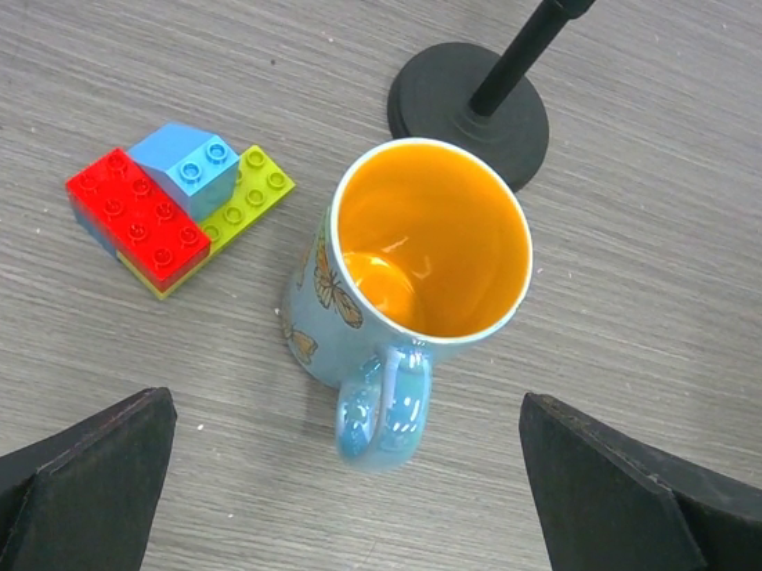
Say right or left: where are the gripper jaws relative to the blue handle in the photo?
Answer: Left
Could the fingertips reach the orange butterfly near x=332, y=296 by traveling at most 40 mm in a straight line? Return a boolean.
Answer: False
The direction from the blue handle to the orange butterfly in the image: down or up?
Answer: Up
